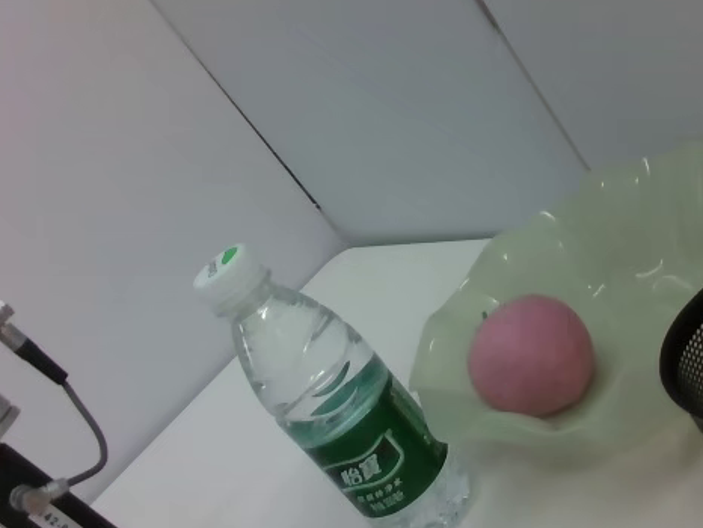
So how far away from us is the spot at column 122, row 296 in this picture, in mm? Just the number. 851
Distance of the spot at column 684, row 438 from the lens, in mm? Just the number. 410
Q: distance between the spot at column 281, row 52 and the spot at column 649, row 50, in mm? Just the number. 360
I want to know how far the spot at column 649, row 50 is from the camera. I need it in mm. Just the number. 475
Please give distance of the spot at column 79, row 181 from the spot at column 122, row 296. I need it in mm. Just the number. 109
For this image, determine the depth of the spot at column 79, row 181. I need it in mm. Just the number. 831
